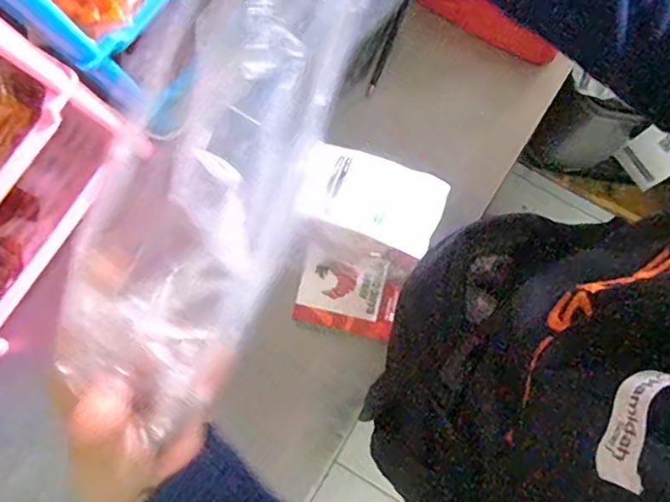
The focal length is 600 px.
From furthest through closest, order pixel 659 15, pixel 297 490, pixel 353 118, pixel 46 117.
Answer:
pixel 353 118, pixel 297 490, pixel 46 117, pixel 659 15

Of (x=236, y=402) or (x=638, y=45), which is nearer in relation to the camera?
(x=638, y=45)

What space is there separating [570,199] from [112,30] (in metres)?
1.118

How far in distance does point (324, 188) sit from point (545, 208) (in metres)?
0.956

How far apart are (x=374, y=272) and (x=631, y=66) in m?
0.354

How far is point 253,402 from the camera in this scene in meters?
0.648

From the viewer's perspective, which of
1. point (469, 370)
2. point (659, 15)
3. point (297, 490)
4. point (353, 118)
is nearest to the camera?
point (659, 15)

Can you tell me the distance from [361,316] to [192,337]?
34.2cm

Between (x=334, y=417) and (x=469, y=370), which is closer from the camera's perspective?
(x=469, y=370)

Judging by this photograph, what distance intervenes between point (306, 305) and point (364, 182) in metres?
0.147

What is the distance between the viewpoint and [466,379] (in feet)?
1.254

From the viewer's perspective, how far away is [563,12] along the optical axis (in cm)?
30.3

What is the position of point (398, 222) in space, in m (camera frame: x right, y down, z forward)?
(0.060, -0.027, 0.555)

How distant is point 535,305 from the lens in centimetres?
37.0

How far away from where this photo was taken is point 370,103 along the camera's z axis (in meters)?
0.711

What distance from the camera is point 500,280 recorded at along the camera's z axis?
38.8 cm

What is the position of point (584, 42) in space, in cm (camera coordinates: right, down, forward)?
(13.6, -11.4, 30.9)

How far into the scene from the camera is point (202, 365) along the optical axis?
0.295m

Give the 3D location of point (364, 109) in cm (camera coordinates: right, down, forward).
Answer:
(3.6, -17.2, 71.3)

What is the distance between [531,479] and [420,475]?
0.215 ft

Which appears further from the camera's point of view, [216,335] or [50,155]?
[50,155]

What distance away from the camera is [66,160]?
68.2cm

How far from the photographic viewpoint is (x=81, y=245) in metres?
0.276
